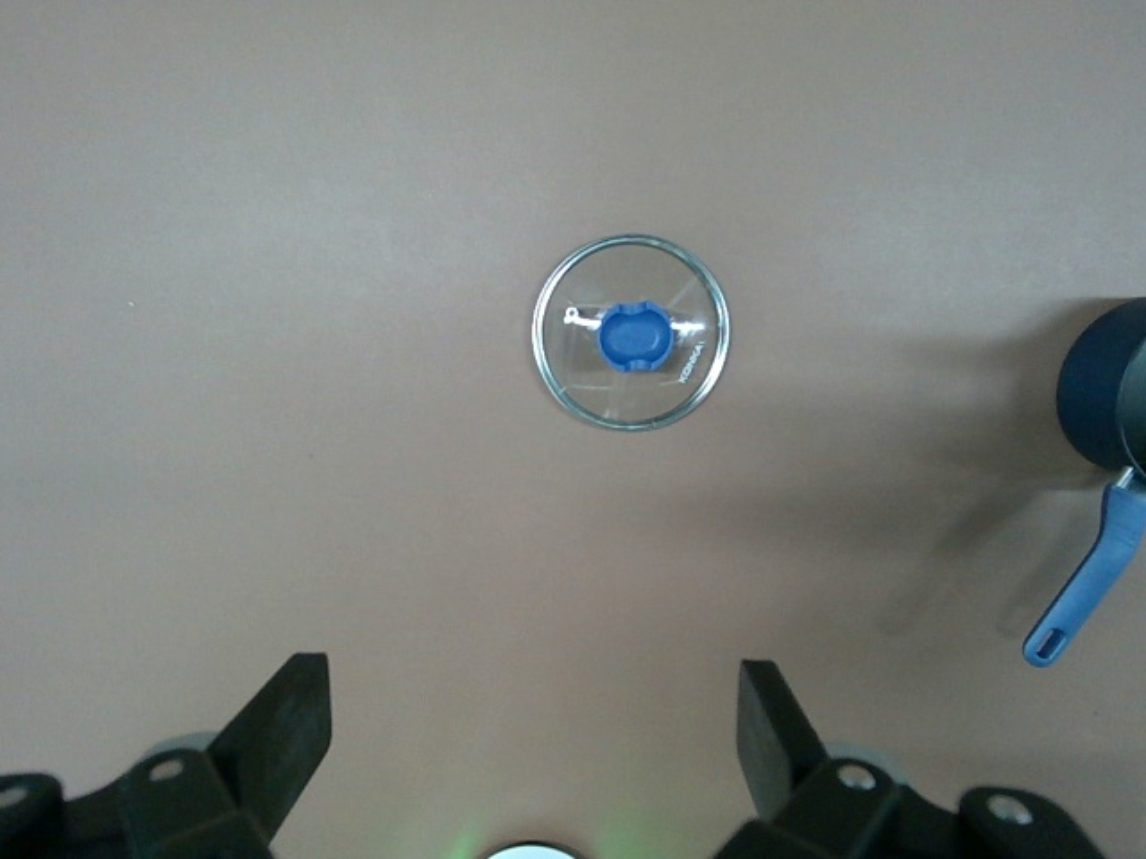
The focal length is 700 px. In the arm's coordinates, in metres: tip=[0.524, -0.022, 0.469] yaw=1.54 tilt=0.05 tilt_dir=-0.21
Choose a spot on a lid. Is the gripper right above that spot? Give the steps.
Lid: at (631, 317)
Spot straight below the gripper: (572, 431)
Gap right in the image ≈ 0.050 m
Gap up in the image ≈ 0.101 m
Image right, in the arm's axes = (cos(yaw), sin(yaw)) = (cos(1.54), sin(1.54)) = (0.031, 1.000)
Image up, in the arm's axes = (-sin(yaw), cos(yaw)) = (-1.000, 0.031)
Move = gap right * image right + gap up * image up = 0.050 * (0.031, 1.000) + 0.101 * (-1.000, 0.031) = (-0.099, 0.053) m
Goal = tip + move = (0.524, -0.022) + (-0.099, 0.053) = (0.425, 0.031) m
Length of the move = sqrt((-0.099)^2 + 0.053^2) = 0.112 m
Lined up (within 0.02 m)? 0.112 >= 0.02, so no
